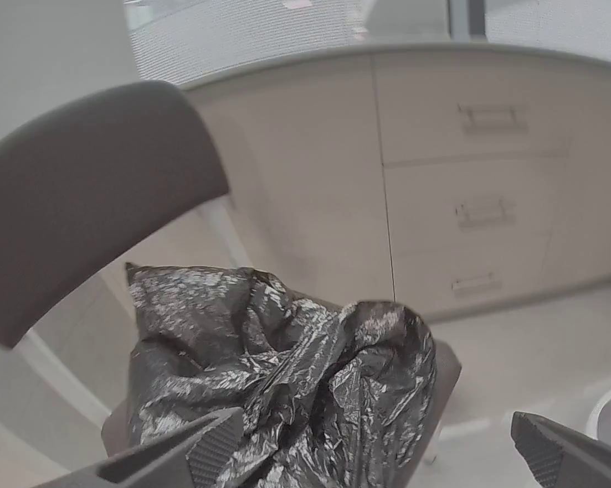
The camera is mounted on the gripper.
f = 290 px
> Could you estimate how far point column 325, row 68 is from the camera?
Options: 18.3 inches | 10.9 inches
18.3 inches
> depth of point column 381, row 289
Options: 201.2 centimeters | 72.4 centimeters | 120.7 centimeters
72.4 centimeters
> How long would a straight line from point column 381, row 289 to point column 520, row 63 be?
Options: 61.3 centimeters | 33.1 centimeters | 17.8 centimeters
61.3 centimeters
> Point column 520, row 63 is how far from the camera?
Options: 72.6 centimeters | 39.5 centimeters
39.5 centimeters
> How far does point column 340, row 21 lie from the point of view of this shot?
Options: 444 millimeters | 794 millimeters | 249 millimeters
794 millimeters
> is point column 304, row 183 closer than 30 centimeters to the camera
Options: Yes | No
No
